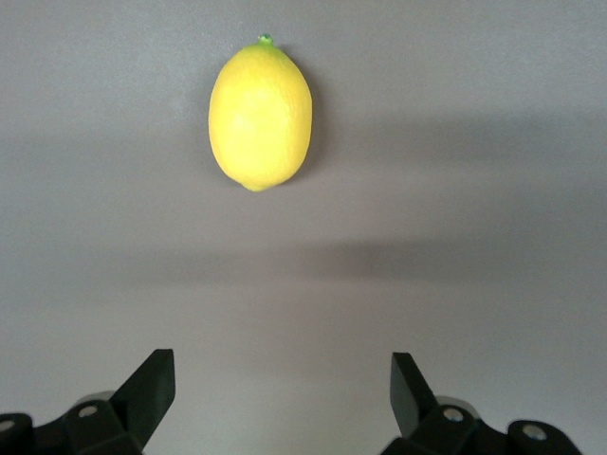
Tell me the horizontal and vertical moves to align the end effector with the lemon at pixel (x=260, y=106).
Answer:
Left by 0.015 m, then up by 0.127 m
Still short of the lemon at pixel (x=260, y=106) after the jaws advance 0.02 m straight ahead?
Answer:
Yep
